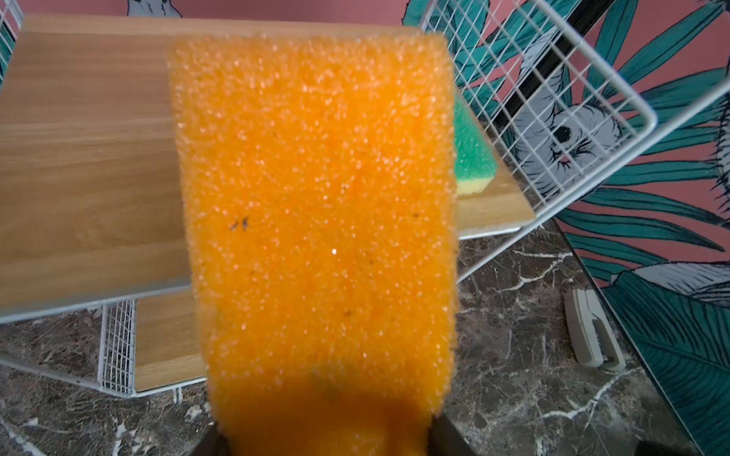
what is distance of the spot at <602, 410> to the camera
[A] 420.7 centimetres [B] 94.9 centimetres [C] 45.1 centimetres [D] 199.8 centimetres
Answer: C
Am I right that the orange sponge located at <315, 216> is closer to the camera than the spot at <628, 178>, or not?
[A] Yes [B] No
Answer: A
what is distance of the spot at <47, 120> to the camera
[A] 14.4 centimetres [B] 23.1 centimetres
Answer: A
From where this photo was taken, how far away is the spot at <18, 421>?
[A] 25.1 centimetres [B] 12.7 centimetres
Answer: A
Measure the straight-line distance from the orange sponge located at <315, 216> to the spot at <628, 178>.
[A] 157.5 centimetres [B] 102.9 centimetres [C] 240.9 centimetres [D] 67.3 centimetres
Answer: D
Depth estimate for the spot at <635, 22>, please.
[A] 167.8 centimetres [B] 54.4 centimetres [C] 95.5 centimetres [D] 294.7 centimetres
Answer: B
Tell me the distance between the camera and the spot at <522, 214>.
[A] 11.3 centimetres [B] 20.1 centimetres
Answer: B
